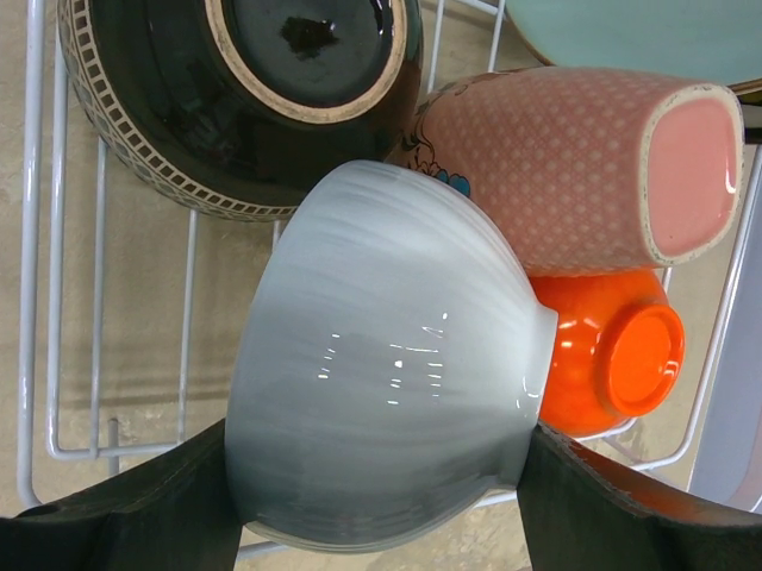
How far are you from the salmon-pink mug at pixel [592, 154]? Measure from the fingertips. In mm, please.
93
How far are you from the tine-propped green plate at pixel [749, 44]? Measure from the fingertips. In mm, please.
165
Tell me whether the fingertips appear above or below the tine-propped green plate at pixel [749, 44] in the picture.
below
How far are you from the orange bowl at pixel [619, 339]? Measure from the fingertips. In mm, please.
121
